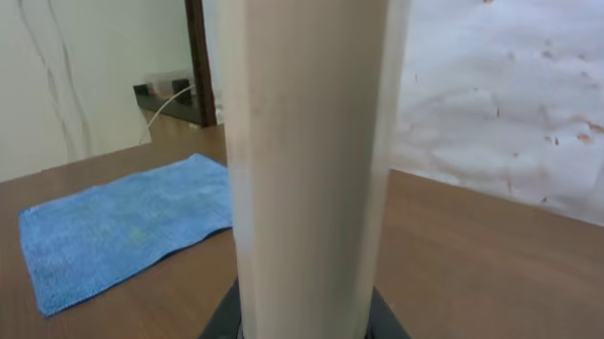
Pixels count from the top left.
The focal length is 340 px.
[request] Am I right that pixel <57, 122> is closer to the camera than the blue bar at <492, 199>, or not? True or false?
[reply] I don't see any blue bar in this image.
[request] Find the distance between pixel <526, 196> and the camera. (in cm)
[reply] 42.9cm
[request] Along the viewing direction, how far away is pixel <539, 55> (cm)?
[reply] 38.4cm
